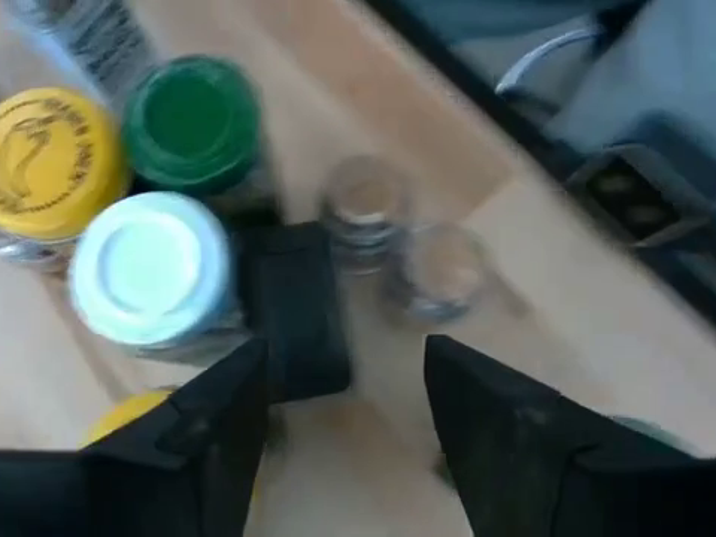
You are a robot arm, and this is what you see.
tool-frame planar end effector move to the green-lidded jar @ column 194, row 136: 1.7 in left; 1.7 in up.
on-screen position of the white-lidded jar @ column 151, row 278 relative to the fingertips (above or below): Above.
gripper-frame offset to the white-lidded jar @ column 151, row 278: 2.1 in left; 0.3 in up; 1.1 in forward.
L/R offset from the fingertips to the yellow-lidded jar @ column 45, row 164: 3.5 in left.
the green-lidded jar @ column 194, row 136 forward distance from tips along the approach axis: 2.1 in.
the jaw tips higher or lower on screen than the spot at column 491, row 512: Higher.
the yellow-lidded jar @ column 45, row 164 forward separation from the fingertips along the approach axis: 2.0 in.
